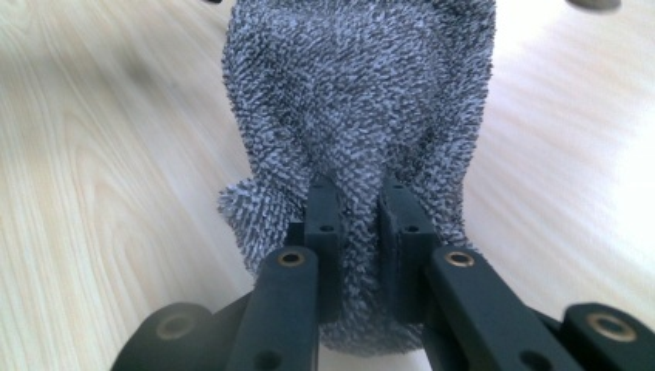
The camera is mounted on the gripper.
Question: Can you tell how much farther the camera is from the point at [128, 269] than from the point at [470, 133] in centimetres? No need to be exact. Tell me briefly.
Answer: About 10 centimeters further away.

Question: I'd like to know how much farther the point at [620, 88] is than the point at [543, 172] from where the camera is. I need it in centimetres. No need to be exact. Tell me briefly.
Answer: 4 centimeters more distance.

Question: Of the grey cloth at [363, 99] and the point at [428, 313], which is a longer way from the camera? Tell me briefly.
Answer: The grey cloth at [363, 99] is the more distant one.

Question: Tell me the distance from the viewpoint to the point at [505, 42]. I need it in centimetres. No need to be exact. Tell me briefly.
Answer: 29 centimeters or so.

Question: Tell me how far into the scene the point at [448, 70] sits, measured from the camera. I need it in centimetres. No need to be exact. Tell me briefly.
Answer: That's 9 centimeters.

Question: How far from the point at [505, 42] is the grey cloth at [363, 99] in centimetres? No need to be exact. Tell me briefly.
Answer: Around 26 centimeters, point to point.

